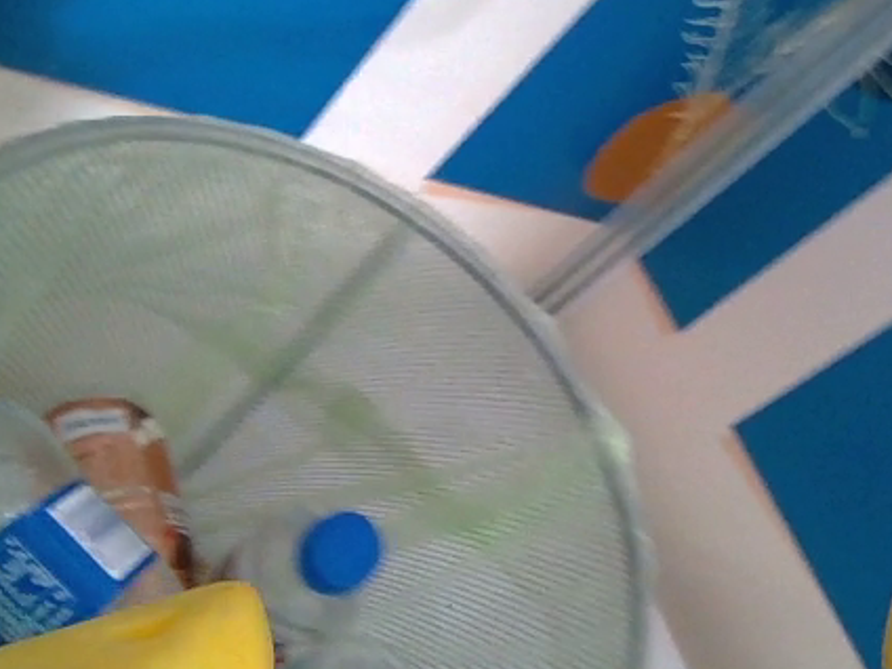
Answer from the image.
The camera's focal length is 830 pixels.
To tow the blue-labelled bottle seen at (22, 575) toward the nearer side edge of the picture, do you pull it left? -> yes
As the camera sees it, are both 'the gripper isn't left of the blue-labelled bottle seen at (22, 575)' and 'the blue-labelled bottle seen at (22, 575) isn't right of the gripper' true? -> yes
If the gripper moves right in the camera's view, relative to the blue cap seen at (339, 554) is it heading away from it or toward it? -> away from it
